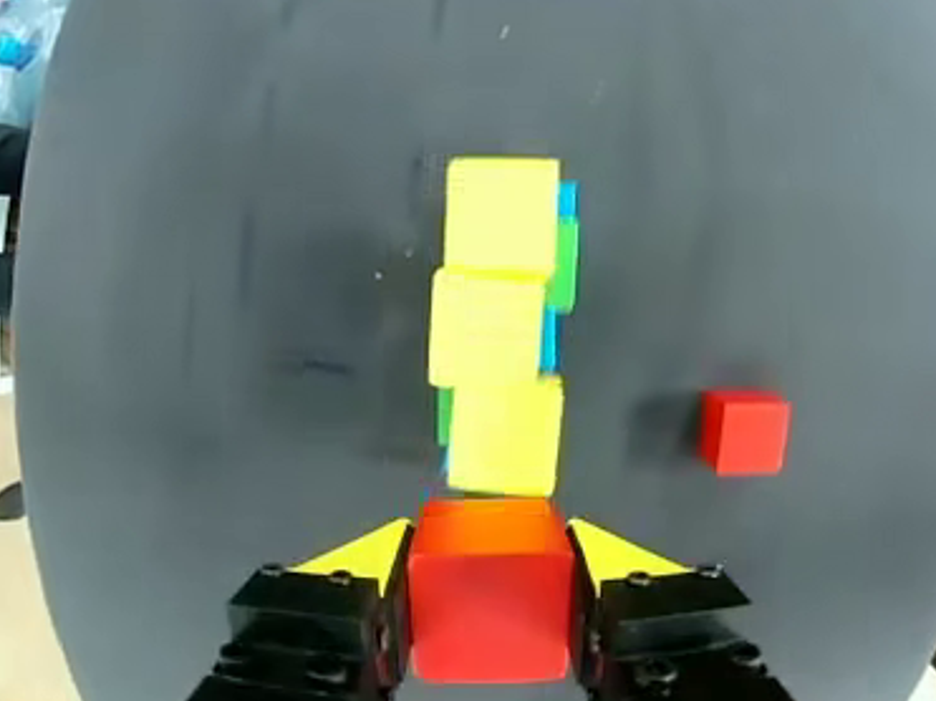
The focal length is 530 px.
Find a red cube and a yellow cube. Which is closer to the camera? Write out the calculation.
Red cube: pixel (742, 427), depth ≈ 19.6 cm
Yellow cube: pixel (500, 228), depth ≈ 14.4 cm
Depths: 14.4 < 19.6
Answer: yellow cube
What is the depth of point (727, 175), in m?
0.218
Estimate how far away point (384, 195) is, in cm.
23.5
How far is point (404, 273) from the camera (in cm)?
23.6
